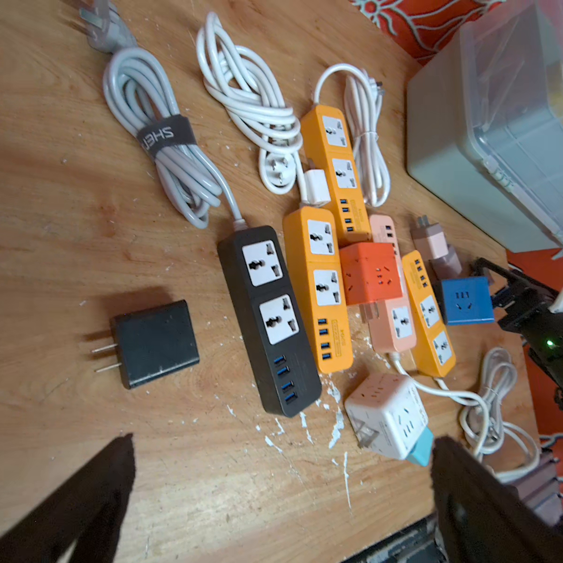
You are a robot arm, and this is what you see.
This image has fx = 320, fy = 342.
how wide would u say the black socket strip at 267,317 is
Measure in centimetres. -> 5.4 cm.
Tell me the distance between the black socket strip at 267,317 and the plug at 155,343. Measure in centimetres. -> 9.2 cm.
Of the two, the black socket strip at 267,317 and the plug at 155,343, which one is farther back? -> The black socket strip.
